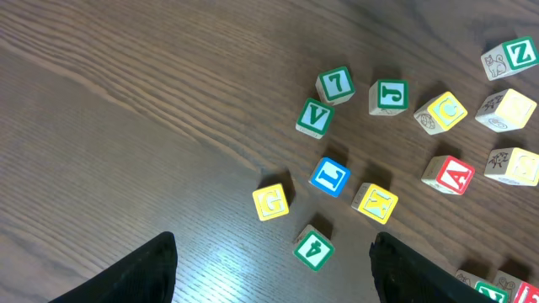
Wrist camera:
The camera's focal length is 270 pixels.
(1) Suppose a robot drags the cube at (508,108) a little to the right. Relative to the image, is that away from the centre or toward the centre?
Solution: Away from the centre.
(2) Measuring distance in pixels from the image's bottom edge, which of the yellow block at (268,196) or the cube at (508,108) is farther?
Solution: The cube.
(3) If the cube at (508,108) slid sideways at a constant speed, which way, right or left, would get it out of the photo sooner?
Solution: Right.
